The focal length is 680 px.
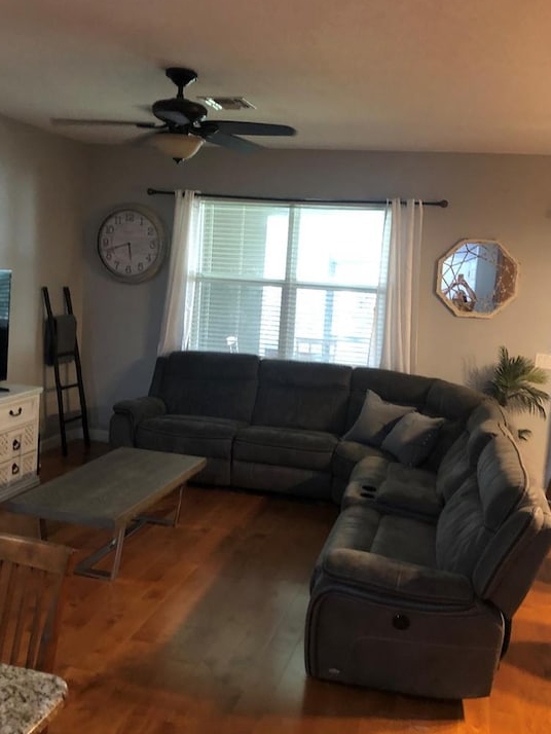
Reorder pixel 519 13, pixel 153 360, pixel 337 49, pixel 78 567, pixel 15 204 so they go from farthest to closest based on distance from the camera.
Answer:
pixel 153 360
pixel 15 204
pixel 78 567
pixel 337 49
pixel 519 13

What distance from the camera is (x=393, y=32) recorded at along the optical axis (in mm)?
2677

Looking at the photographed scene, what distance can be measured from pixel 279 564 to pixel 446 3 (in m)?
2.85

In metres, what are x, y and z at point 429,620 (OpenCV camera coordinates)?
(0.58, 0.95, 2.58)

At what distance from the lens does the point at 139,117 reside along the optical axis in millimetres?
4562

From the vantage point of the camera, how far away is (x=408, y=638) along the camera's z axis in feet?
8.52

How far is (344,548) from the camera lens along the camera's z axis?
2.93 metres

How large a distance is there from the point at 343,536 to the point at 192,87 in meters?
2.50

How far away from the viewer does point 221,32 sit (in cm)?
279

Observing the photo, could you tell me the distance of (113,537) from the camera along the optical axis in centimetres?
375

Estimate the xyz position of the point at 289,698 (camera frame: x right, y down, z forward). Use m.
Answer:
(0.05, 1.27, 2.62)

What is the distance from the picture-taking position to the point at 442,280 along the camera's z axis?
5.32 m

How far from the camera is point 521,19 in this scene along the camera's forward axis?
246 centimetres

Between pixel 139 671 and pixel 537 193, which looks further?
pixel 537 193

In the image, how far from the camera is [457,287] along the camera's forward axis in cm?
529

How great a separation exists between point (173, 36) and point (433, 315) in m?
3.18

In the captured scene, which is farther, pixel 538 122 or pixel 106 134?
pixel 106 134

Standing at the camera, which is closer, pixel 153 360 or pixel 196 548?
pixel 196 548

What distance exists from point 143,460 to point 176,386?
1.44m

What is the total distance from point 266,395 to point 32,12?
10.9ft

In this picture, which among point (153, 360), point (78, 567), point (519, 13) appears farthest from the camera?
point (153, 360)

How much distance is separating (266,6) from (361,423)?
3.05m

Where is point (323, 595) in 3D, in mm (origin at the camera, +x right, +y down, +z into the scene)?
(186, 888, 2653)
